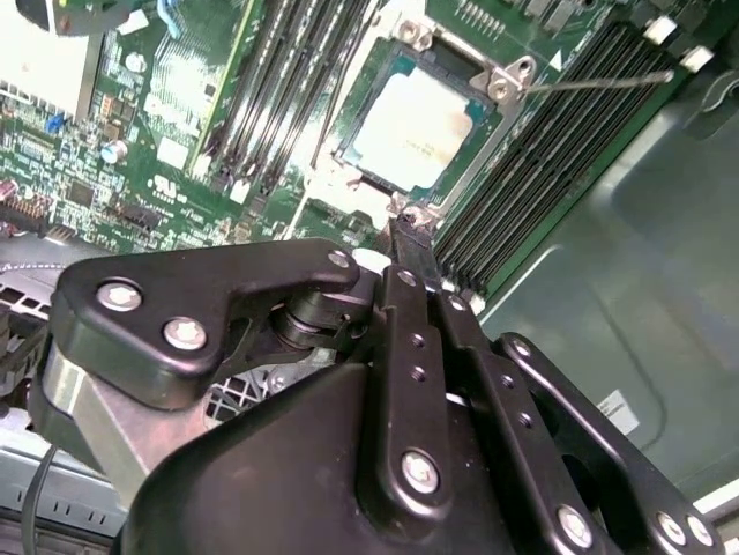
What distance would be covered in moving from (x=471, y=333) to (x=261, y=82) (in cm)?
14.8

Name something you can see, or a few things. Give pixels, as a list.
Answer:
- thin wire lever (629, 82)

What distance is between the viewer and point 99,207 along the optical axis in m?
0.240

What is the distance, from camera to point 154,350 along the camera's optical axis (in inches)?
2.56

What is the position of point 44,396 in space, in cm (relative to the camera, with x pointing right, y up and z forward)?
(-5.4, -2.0, 7.5)

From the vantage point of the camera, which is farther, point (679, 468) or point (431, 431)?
point (679, 468)

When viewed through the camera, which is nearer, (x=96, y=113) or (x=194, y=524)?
(x=194, y=524)

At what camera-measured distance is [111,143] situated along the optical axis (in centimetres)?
21.6

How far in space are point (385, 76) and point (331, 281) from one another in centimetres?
12.3

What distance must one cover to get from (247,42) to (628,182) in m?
0.176

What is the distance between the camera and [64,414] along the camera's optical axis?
7.4 cm

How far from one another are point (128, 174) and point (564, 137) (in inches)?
8.37

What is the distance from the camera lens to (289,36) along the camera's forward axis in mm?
189

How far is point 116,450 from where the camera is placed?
0.214 ft

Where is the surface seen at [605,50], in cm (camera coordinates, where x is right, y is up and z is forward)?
(9.9, 9.4, 18.9)

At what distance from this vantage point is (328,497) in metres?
0.060

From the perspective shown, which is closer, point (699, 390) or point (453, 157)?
point (699, 390)

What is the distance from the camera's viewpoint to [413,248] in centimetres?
15.0
